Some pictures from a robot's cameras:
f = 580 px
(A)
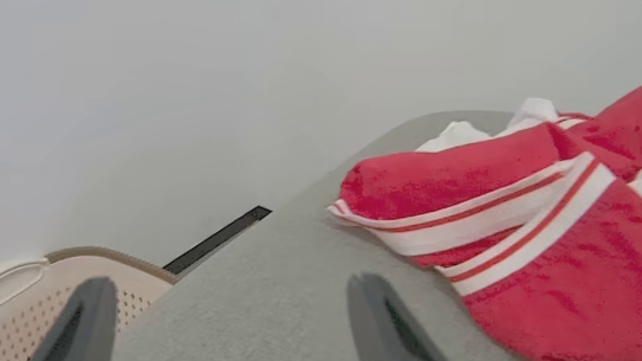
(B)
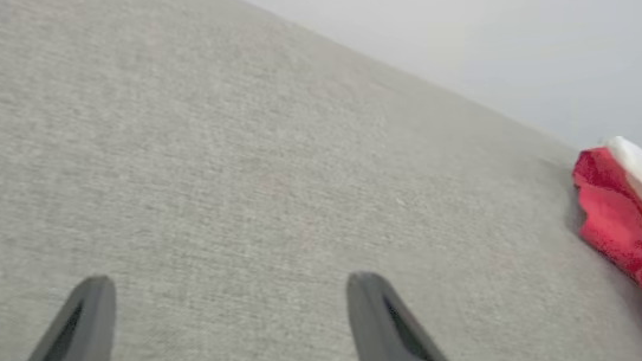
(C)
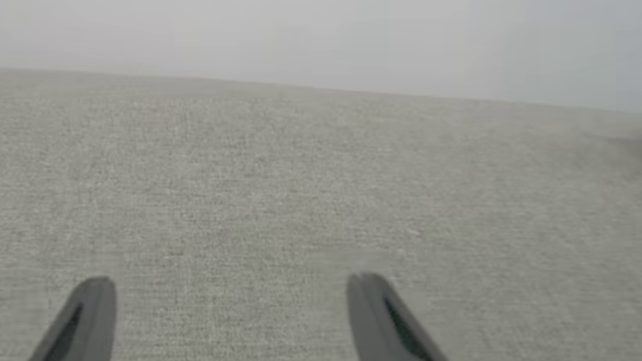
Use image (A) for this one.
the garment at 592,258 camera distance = 28.2 cm
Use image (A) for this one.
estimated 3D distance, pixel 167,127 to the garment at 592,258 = 70.5 cm
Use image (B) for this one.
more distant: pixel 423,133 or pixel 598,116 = pixel 598,116
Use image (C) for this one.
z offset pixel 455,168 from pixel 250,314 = 10.8 cm
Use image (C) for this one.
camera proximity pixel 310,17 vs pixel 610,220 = pixel 610,220
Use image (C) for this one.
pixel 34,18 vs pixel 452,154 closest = pixel 452,154
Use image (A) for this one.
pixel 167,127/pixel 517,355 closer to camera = pixel 517,355
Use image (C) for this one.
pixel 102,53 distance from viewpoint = 46.9 cm
